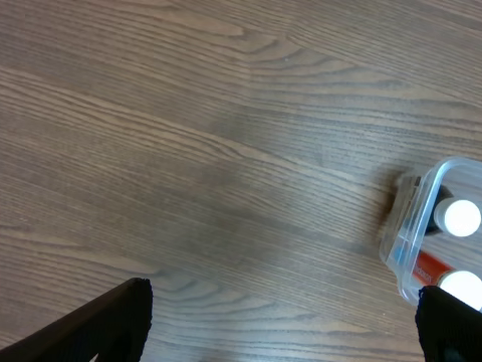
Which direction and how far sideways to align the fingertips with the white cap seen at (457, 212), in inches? 5.5 in to the right.
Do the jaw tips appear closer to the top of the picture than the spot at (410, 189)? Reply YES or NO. NO.
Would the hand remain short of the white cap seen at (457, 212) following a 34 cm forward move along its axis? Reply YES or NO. NO
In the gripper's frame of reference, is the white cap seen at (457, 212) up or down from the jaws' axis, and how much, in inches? 2.5 in down.
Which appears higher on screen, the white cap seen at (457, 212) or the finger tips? The white cap seen at (457, 212).
